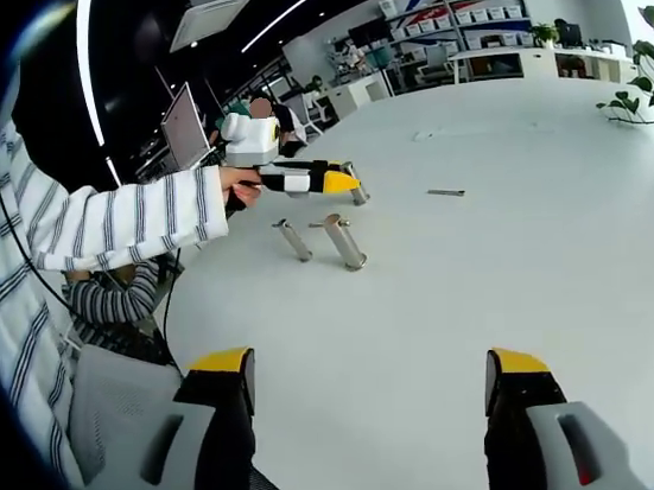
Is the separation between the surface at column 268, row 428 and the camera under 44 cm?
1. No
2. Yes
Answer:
2. Yes
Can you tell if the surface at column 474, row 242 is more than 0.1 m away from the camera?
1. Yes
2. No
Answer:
1. Yes
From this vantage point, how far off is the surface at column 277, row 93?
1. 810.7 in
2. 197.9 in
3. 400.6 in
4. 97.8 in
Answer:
2. 197.9 in
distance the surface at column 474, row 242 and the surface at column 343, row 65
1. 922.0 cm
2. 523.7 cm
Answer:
2. 523.7 cm
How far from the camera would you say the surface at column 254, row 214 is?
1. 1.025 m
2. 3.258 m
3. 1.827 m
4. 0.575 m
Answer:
4. 0.575 m
